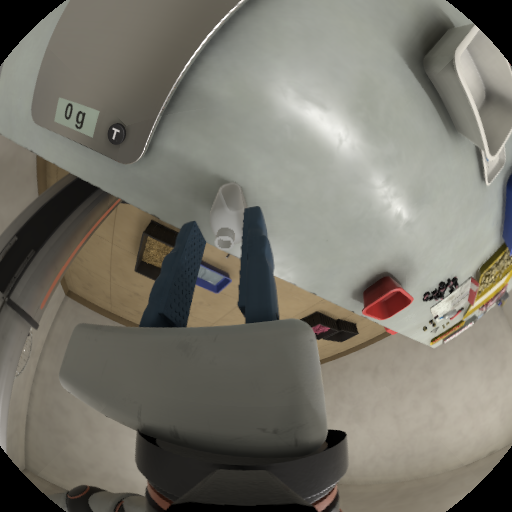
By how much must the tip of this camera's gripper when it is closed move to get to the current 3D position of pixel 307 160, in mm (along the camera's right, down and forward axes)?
(48, -53, 5)

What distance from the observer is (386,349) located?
2.352 m

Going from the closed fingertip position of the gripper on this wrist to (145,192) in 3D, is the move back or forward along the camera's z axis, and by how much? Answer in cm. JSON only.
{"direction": "forward", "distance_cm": 2.2}

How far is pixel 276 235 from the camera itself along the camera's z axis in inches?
7.70

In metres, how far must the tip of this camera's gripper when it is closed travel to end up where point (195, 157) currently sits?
0.070

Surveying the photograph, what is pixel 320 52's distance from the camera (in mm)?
75

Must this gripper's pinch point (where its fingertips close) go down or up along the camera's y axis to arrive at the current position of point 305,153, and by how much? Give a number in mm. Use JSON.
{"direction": "up", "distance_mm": 57}

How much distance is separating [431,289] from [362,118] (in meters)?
0.392

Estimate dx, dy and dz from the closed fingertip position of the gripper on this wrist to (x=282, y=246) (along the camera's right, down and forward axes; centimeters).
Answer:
(3.5, 1.4, 7.2)

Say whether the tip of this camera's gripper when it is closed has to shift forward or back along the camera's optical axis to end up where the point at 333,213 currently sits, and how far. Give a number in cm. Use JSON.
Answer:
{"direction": "forward", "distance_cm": 4.1}

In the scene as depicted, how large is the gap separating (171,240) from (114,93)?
1053mm

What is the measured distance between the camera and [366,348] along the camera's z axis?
2.671 metres

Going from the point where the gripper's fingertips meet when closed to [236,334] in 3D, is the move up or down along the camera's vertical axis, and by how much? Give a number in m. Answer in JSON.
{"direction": "down", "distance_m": 0.048}

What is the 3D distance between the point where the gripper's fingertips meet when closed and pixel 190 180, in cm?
6.7

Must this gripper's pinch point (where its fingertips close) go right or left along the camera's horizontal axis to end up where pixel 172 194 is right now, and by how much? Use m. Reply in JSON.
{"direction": "left", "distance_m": 0.071}

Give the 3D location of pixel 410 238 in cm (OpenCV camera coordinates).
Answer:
(20.3, -2.3, 19.5)

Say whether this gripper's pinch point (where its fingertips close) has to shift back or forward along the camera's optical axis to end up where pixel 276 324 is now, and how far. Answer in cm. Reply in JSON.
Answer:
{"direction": "back", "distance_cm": 8.0}

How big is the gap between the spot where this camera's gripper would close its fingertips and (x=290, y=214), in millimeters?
60

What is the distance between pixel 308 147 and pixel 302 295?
1.578 meters

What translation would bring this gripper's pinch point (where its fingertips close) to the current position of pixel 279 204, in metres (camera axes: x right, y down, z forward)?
(0.028, -0.022, 0.036)
